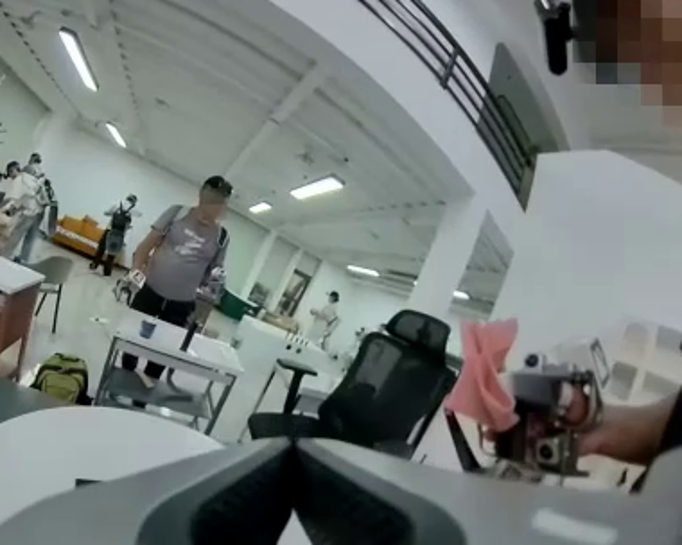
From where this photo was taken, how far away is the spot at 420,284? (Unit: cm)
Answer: 227.0
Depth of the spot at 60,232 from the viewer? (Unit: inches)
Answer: 140.5
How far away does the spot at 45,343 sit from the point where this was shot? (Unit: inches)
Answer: 53.9
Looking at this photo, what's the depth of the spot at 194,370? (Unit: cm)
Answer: 120.0
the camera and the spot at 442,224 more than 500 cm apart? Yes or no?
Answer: No.
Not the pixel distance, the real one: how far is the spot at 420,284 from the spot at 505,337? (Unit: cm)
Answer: 211.7
